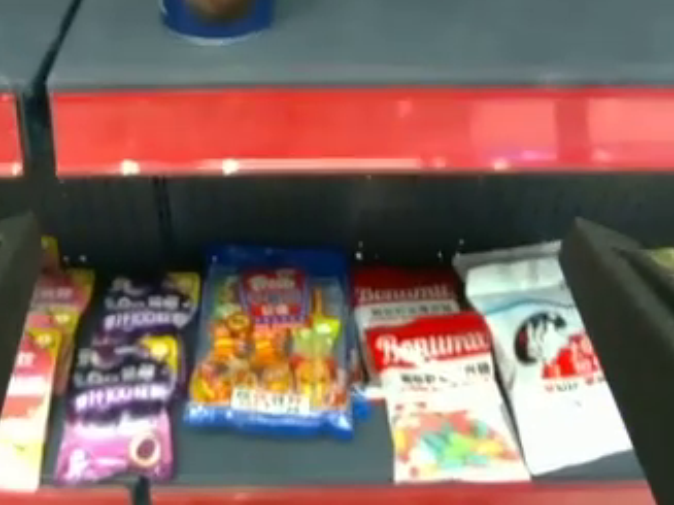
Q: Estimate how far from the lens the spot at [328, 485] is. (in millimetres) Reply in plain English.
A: The camera sees the spot at [328, 485] at a depth of 617 mm.
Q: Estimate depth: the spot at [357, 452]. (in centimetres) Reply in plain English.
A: The range from the camera to the spot at [357, 452] is 64.0 cm.
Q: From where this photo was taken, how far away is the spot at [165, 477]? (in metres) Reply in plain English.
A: Relative to the camera, the spot at [165, 477] sits at a depth of 0.596 m.
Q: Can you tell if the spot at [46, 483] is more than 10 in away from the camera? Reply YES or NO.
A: YES
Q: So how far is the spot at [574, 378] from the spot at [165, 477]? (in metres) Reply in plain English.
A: The distance separating the spot at [574, 378] and the spot at [165, 477] is roughly 0.404 m.
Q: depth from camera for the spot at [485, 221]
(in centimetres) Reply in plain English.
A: The spot at [485, 221] has a depth from the camera of 81.0 cm.
